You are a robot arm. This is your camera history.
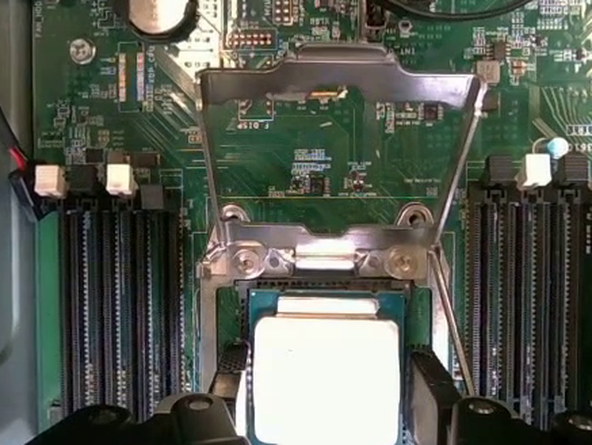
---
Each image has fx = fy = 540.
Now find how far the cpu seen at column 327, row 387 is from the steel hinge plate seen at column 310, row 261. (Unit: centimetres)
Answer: Looks like 3.7 centimeters.
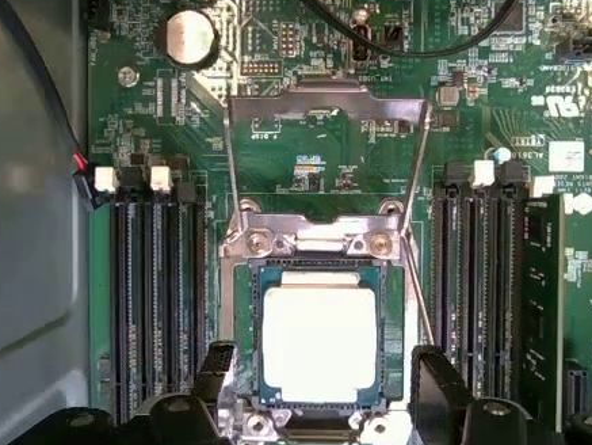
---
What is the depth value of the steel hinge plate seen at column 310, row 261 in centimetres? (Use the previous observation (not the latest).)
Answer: Somewhere near 15.8 centimeters.
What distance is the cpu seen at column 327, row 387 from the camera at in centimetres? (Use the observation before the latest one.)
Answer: I'd estimate 15.8 centimeters.
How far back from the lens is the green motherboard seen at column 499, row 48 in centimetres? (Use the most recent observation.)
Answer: Roughly 20.2 centimeters from the viewpoint.
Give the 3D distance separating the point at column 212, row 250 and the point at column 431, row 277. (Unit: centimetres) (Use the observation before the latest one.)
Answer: Close to 6.6 centimeters.
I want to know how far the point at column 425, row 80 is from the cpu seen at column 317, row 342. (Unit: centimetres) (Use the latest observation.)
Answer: About 10.7 centimeters, straight-line.
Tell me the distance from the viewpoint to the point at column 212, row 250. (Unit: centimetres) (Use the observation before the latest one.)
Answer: Maybe 16.1 centimeters.
